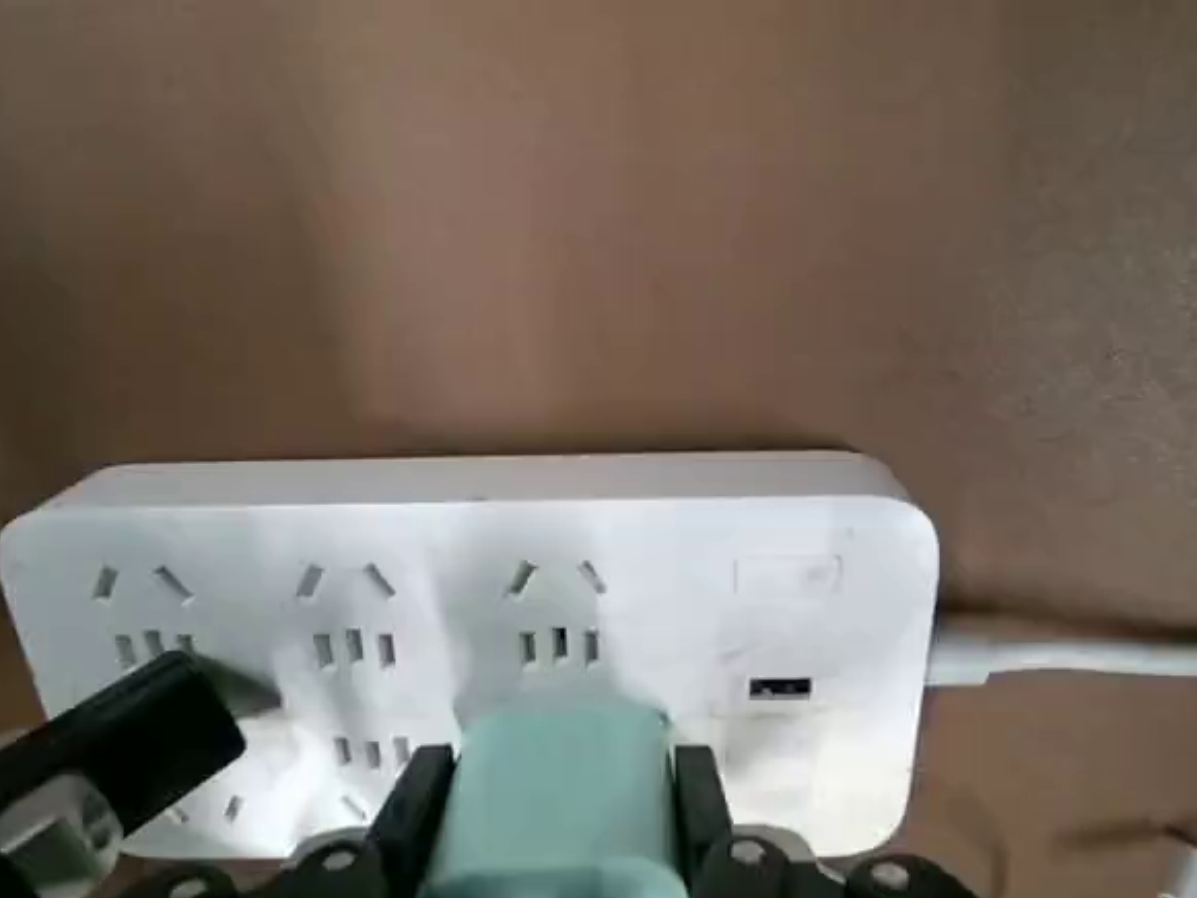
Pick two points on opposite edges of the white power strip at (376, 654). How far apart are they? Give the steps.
True size ~ 18.0 cm
Opposite edges: (28, 656), (926, 653)
Apparent size = sqrt((926 - 28)**2 + (656 - 653)**2) = 898 px
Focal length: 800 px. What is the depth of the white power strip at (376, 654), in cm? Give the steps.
Depth = focal length * true size / apparent size = 800 * 18.0 / 898 = 16.0 cm
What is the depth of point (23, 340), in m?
0.163
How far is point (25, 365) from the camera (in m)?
0.165
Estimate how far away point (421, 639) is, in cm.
15.6
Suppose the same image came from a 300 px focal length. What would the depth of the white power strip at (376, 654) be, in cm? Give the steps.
Depth = focal length * true size / apparent size = 300 * 18.0 / 898 = 6.0 cm
